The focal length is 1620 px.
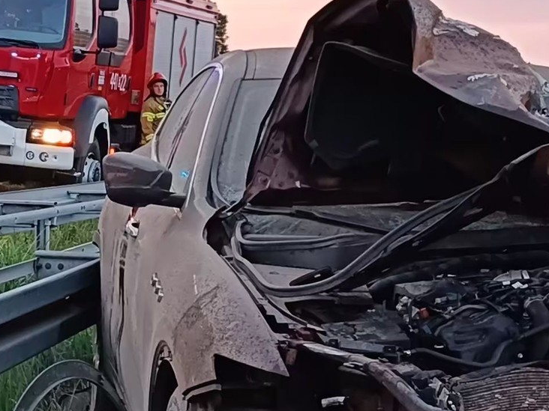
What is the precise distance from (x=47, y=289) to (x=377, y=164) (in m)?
1.83

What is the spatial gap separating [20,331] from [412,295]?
2.47 metres

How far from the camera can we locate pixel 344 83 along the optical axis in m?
4.71

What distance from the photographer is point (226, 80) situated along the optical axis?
572cm

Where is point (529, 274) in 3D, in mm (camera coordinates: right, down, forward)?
(621, 171, 4004)

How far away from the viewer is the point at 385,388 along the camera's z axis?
3.35m

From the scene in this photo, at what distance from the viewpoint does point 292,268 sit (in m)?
4.35

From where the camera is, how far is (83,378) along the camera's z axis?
485cm

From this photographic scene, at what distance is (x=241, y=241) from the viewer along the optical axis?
452 cm

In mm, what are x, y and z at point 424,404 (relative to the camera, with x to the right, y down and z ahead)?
(298, 400, 3251)

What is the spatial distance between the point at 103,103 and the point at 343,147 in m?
16.5

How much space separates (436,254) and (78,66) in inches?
649

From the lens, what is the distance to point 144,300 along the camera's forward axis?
192 inches

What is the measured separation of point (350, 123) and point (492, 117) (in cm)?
48

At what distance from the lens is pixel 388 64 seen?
4467 mm

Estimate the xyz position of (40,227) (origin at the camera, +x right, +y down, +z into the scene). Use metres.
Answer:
(-1.49, 0.14, 10.30)

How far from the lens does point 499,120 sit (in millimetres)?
4497

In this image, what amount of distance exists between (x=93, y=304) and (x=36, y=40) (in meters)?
13.3
